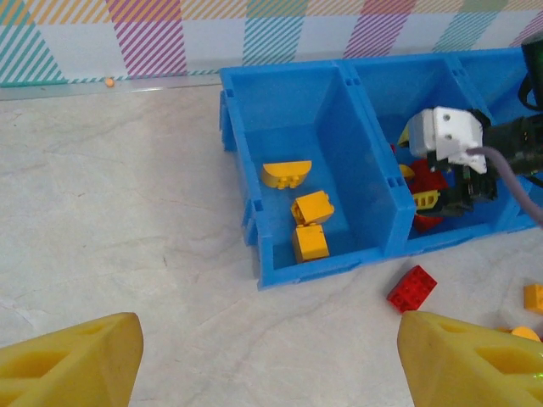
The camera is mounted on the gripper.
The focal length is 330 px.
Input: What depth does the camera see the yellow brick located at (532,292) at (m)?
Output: 0.427
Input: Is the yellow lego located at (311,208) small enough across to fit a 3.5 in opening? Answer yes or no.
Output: yes
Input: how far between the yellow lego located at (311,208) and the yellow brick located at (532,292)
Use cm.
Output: 31.0
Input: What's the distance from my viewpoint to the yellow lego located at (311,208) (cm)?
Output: 40.5
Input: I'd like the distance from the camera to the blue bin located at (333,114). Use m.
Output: 0.436
